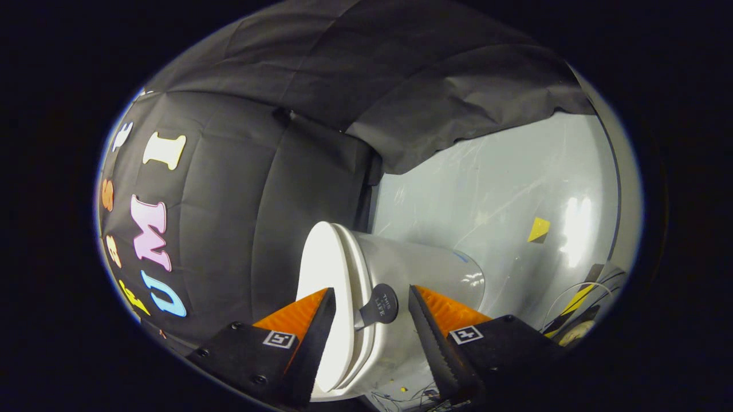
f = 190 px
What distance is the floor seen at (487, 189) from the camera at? That's 40.8 centimetres.
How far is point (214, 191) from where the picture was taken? About 52.8 centimetres from the camera.
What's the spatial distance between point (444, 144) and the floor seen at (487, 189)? 26.2 centimetres or so.
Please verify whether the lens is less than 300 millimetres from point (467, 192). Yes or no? no
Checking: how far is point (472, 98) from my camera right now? 38.3 centimetres.
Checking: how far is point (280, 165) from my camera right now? The depth is 66.0 centimetres.
